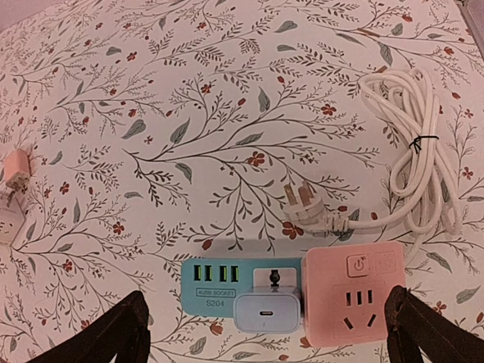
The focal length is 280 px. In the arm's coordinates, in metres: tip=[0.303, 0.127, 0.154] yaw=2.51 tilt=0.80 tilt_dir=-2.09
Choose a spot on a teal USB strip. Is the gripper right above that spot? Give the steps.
Teal USB strip: pixel (214, 286)
Where the gripper would land: (279, 290)
Gap right in the picture ≈ -0.053 m
Gap up in the picture ≈ 0.000 m
Picture right, in the arm's axes = (cos(yaw), sin(yaw)) = (cos(2.51), sin(2.51)) = (-0.807, 0.590)
Picture up, in the arm's axes = (-sin(yaw), cos(yaw)) = (-0.590, -0.807)
Move = gap right * picture right + gap up * picture up = -0.053 * (-0.807, 0.590) + 0.000 * (-0.590, -0.807) = (0.043, -0.031) m
New position = tip + move = (0.303, 0.127) + (0.043, -0.031) = (0.346, 0.096) m
Distance to move = sqrt(0.043^2 + (-0.031)^2) = 0.053 m
Lined up (within 0.02 m)? 0.053 >= 0.02, so no
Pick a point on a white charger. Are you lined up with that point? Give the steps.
White charger: pixel (268, 311)
Where the gripper would land: (279, 290)
Gap right in the picture ≈ -0.006 m
Gap up in the picture ≈ -0.013 m
Picture right, in the arm's axes = (cos(yaw), sin(yaw)) = (cos(2.51), sin(2.51)) = (-0.807, 0.590)
Picture up, in the arm's axes = (-sin(yaw), cos(yaw)) = (-0.590, -0.807)
Move = gap right * picture right + gap up * picture up = -0.006 * (-0.807, 0.590) + (-0.013) * (-0.590, -0.807) = (0.013, 0.007) m
New position = tip + move = (0.303, 0.127) + (0.013, 0.007) = (0.316, 0.134) m
Distance to move = sqrt(0.013^2 + 0.007^2) = 0.015 m
Lined up (within 0.02 m)? 0.015 < 0.02, so yes
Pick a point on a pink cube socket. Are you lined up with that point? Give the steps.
Pink cube socket: pixel (354, 293)
Where the gripper would land: (279, 290)
Gap right in the picture ≈ 0.043 m
Gap up in the picture ≈ -0.002 m
Picture right, in the arm's axes = (cos(yaw), sin(yaw)) = (cos(2.51), sin(2.51)) = (-0.807, 0.590)
Picture up, in the arm's axes = (-sin(yaw), cos(yaw)) = (-0.590, -0.807)
Move = gap right * picture right + gap up * picture up = 0.043 * (-0.807, 0.590) + (-0.002) * (-0.590, -0.807) = (-0.034, 0.027) m
New position = tip + move = (0.303, 0.127) + (-0.034, 0.027) = (0.269, 0.154) m
Distance to move = sqrt((-0.034)^2 + 0.027^2) = 0.043 m
Lined up (within 0.02 m)? 0.043 >= 0.02, so no
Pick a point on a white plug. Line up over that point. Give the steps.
White plug: pixel (307, 207)
Where the gripper would land: (279, 290)
Gap right in the picture ≈ 0.022 m
Gap up in the picture ≈ 0.062 m
Picture right, in the arm's axes = (cos(yaw), sin(yaw)) = (cos(2.51), sin(2.51)) = (-0.807, 0.590)
Picture up, in the arm's axes = (-sin(yaw), cos(yaw)) = (-0.590, -0.807)
Move = gap right * picture right + gap up * picture up = 0.022 * (-0.807, 0.590) + 0.062 * (-0.590, -0.807) = (-0.054, -0.037) m
New position = tip + move = (0.303, 0.127) + (-0.054, -0.037) = (0.249, 0.090) m
Distance to move = sqrt((-0.054)^2 + (-0.037)^2) = 0.065 m
Lined up to begin with (within 0.02 m)? 0.065 >= 0.02, so no
